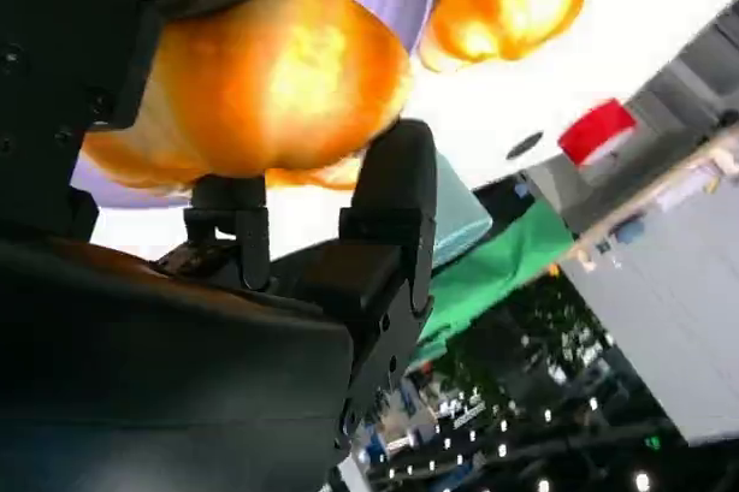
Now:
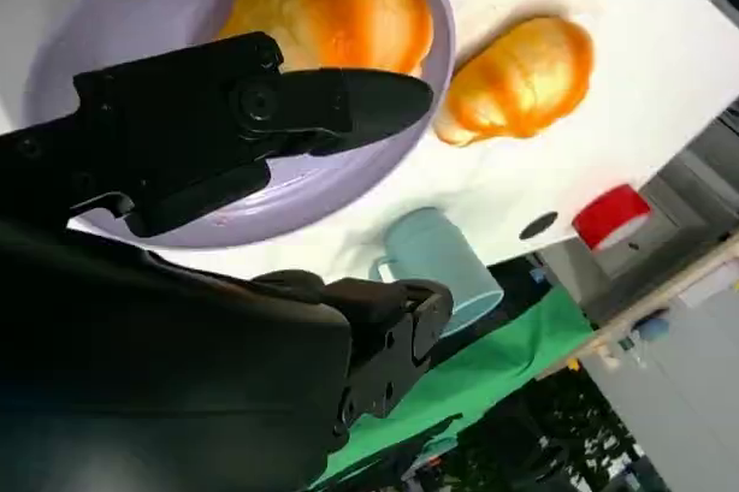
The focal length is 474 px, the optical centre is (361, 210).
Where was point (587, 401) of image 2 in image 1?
[565, 299]
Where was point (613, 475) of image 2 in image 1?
[586, 362]
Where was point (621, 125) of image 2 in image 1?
[613, 39]
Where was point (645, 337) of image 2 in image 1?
[622, 239]
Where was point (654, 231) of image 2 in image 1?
[636, 141]
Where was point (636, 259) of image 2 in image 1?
[615, 167]
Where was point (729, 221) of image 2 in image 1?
[709, 125]
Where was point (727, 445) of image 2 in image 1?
[689, 332]
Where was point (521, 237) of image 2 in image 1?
[508, 158]
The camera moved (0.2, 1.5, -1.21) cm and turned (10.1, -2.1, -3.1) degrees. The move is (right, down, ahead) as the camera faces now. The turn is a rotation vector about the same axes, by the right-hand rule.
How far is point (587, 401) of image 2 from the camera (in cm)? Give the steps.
In image 1: (565, 299)
Lens distortion: small
Corrected for the turn = (565, 299) rotated by (-10.1, 2.1, 3.1) degrees = (590, 404)
Shift in x = 590 - 587 = 3 px, too small to triangulate
Estimated depth ≈ 372.3 cm
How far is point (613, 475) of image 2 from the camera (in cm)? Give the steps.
In image 1: (586, 362)
Lens distortion: small
Corrected for the turn = (586, 362) rotated by (-10.1, 2.1, 3.1) degrees = (615, 479)
Shift in y = 479 - 475 = 4 px, too small to triangulate
Estimated depth ≈ 381.0 cm
